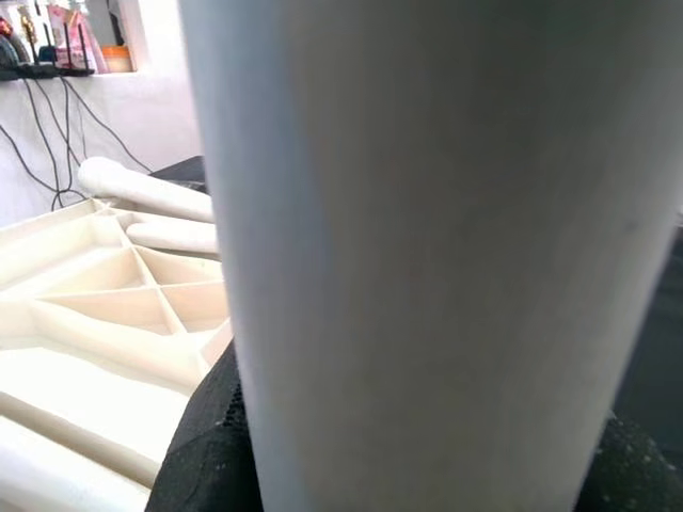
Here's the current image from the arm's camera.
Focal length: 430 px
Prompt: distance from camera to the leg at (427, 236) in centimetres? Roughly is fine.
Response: 6

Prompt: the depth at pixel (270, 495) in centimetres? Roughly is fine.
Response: 7

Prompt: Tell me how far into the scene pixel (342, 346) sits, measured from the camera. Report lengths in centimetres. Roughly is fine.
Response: 6

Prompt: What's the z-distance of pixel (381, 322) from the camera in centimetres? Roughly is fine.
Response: 6

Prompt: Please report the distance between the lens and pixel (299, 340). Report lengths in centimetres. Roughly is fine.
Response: 6

